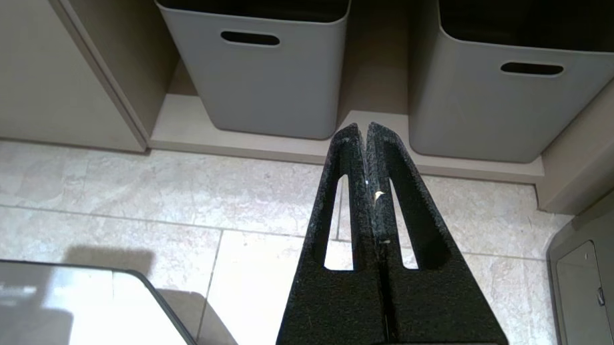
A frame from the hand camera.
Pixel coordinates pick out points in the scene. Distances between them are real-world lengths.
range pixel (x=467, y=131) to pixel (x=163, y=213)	545 millimetres
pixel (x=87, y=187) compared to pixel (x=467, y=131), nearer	Pixel (x=467, y=131)
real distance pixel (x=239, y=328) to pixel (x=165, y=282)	148 millimetres
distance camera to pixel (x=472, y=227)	771 millimetres
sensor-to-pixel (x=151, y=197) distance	805 millimetres
